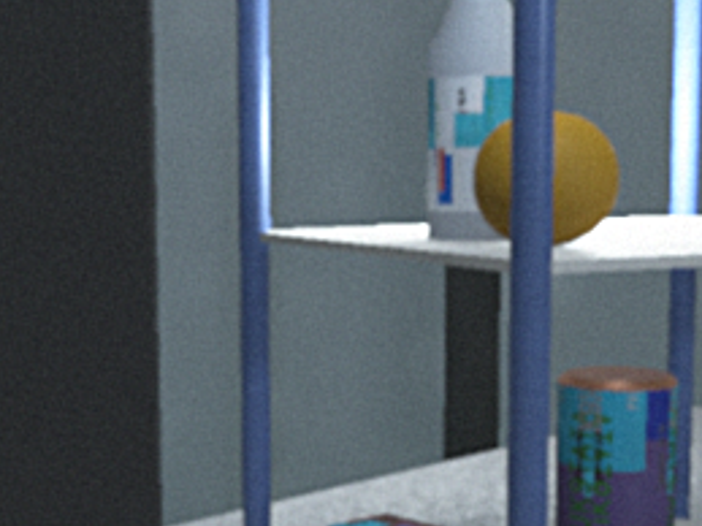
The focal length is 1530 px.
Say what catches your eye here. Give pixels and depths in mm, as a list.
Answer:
- bottle [467,96]: 759 mm
- can [616,470]: 831 mm

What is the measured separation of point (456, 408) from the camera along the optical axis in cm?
185.3

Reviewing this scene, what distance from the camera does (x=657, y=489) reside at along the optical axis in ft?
2.75

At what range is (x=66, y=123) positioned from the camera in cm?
49.0

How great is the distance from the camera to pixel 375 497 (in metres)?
1.11

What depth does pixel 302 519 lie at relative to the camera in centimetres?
104.6
